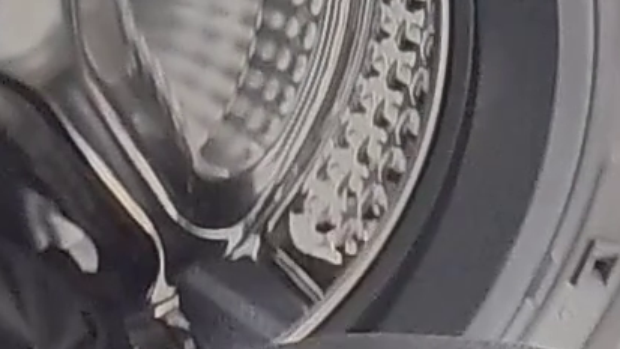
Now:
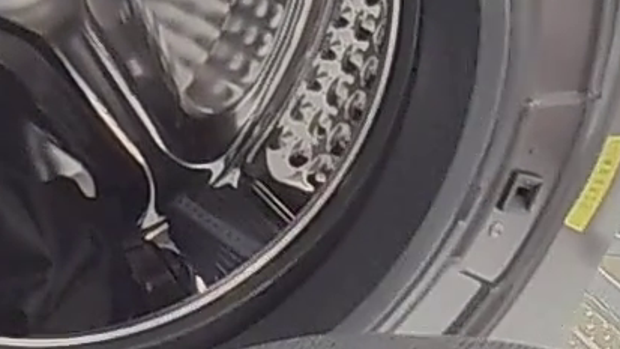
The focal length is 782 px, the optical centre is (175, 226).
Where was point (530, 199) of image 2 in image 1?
[608, 272]
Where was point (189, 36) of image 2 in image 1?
[203, 92]
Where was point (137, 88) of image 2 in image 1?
[144, 148]
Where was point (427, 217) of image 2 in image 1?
[491, 291]
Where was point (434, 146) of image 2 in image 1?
[499, 203]
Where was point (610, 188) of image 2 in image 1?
out of view
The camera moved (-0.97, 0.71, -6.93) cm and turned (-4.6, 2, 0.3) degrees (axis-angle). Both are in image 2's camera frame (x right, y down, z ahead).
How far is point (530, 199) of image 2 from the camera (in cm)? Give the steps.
Same point in image 1: (608, 272)
Lens distortion: too large to triangulate
Depth ≈ 37.4 cm
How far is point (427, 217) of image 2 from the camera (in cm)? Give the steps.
Same point in image 1: (491, 291)
Lens distortion: too large to triangulate
Depth ≈ 35.0 cm
